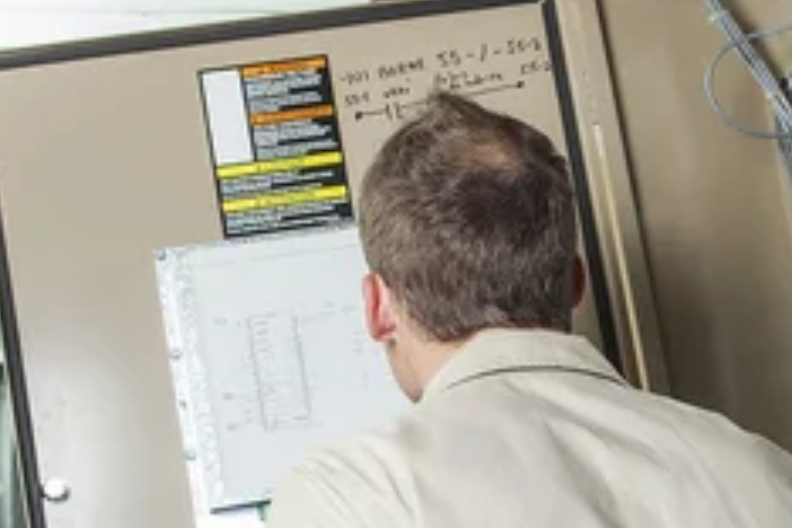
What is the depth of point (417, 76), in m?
2.40
